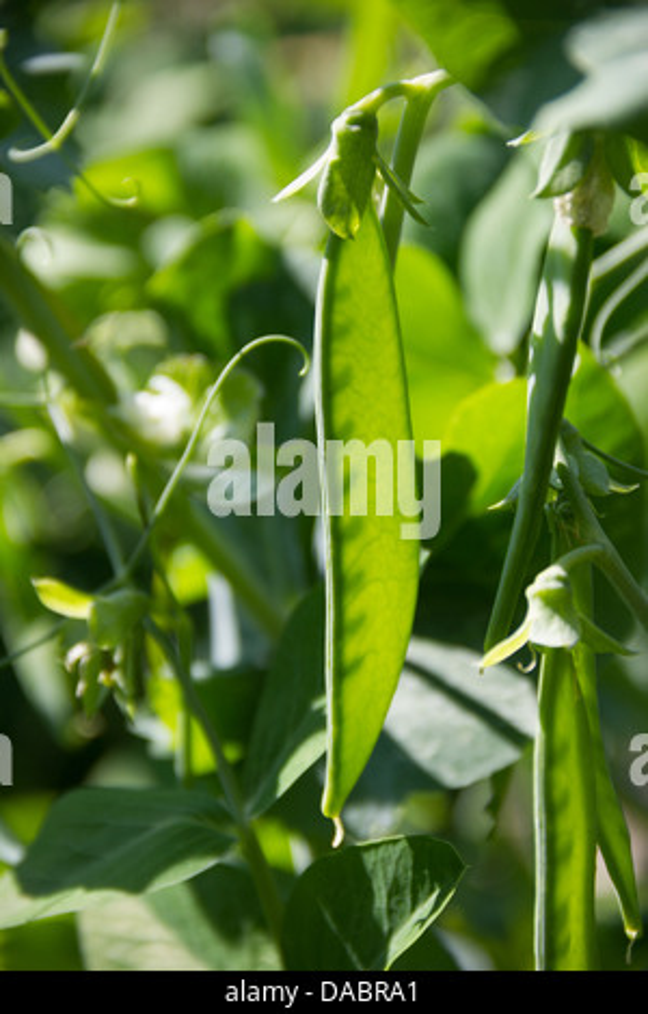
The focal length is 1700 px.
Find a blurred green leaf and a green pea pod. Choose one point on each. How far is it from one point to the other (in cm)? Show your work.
Blurred green leaf: pixel (290, 708), depth ≈ 26.1 cm
Green pea pod: pixel (376, 527), depth ≈ 21.7 cm
Offset across the image ≈ 3.1 cm
Depth offset = 26.1 - 21.7 = 4.4 cm
Straight-line distance = sqrt(offset across the image^2 + depth offset^2) = sqrt(3.1^2 + 4.4^2) = 5.4 cm
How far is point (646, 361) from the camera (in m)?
0.27
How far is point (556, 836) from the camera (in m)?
0.21
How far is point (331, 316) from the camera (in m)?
0.21
